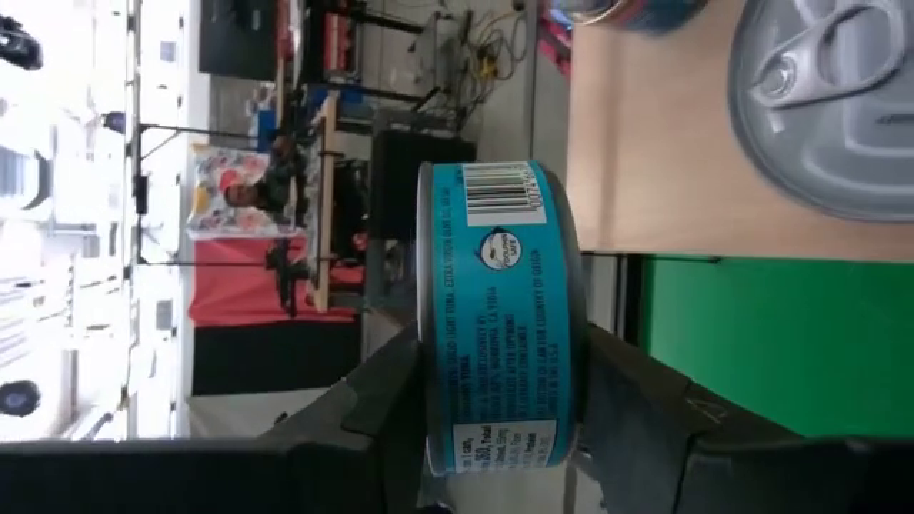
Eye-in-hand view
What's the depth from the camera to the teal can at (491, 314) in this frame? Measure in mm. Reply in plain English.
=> The range from the camera to the teal can at (491, 314) is 86 mm.
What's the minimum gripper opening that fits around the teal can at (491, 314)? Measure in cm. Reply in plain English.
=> The teal can at (491, 314) is roughly 3.2 cm across.
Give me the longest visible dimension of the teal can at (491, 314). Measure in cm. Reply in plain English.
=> In the real world, the longest dimension of the teal can at (491, 314) is about 6.6 cm.
